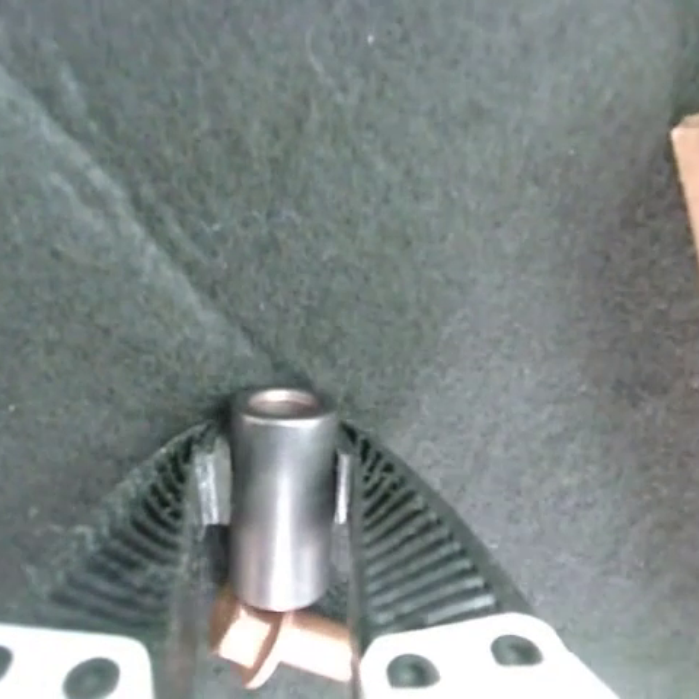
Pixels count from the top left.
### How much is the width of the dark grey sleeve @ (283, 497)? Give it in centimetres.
2.0 cm.

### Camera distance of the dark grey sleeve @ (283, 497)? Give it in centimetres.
11.9 cm.

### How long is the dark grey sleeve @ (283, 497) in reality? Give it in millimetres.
42 mm.

